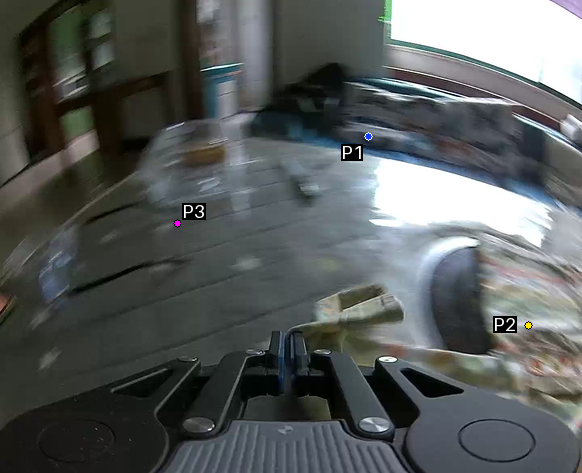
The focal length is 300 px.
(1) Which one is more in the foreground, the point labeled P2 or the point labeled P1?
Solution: point labeled P2
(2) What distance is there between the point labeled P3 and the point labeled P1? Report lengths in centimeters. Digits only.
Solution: 146.5
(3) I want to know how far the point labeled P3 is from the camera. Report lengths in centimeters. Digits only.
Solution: 34.3
